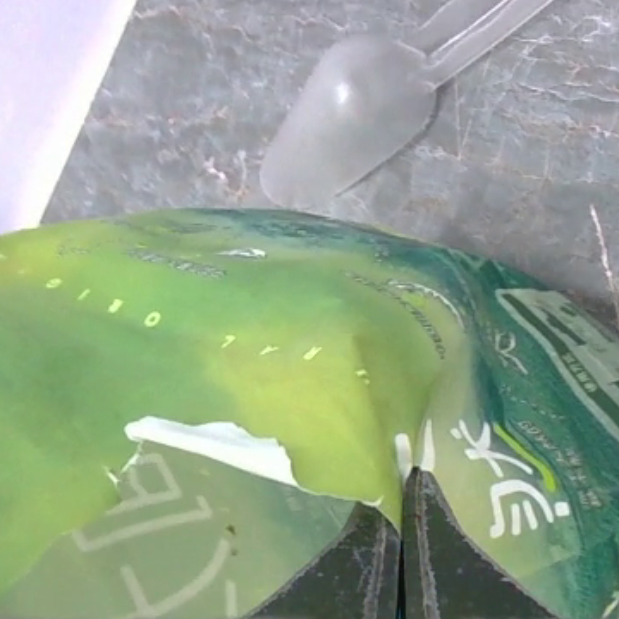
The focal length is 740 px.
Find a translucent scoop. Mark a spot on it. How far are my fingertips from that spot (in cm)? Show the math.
Where the fingertips would meet: at (402, 488), depth ≈ 14.9 cm
Translucent scoop: at (363, 107), depth ≈ 37.5 cm
Forward = object depth − fingertip depth = 37.5 − 14.9 = 22.6 cm
Right of the fingertips ≈ -2.3 cm
Down from the fingertips ≈ -16.6 cm
Distance = √(forward² + right² + down²) = √(22.6² + (-2.3)² + (-16.6)²) = 28.1 cm
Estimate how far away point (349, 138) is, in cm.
39.2
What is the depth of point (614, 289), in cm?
34.4
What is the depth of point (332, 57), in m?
0.37
